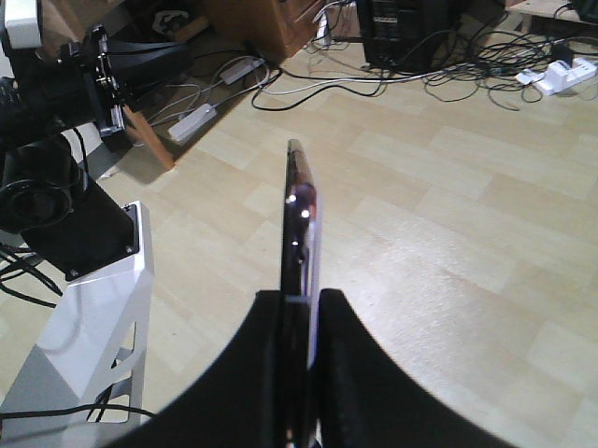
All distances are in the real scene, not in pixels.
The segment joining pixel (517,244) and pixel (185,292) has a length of 3.2 feet.
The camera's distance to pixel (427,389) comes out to 3.6 feet.
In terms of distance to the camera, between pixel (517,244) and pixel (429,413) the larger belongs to pixel (517,244).
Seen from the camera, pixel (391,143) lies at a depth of 5.3 feet.
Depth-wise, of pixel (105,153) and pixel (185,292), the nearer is pixel (185,292).
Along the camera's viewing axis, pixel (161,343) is 4.5 feet out.
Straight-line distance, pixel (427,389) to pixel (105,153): 5.0 feet.
